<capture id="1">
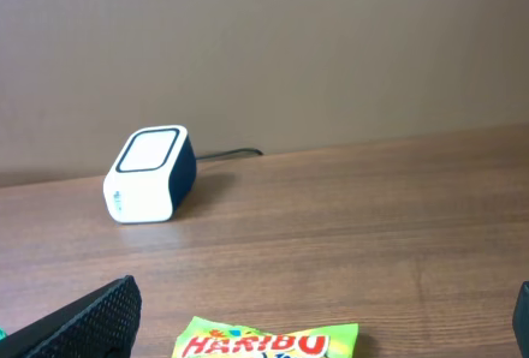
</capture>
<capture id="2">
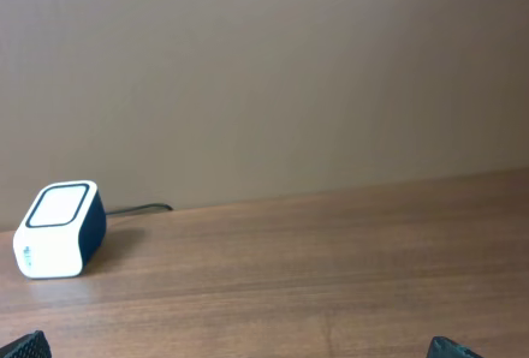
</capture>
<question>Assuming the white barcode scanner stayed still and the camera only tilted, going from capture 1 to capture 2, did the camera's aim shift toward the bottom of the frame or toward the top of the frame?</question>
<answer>toward the top of the frame</answer>
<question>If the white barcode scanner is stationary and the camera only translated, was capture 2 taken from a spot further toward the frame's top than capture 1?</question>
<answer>yes</answer>
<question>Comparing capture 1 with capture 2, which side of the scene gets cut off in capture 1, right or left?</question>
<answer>right</answer>
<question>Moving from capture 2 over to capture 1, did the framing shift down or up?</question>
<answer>down</answer>
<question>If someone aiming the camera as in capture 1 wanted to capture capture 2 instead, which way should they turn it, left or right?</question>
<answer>right</answer>
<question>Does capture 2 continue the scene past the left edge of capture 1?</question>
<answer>no</answer>
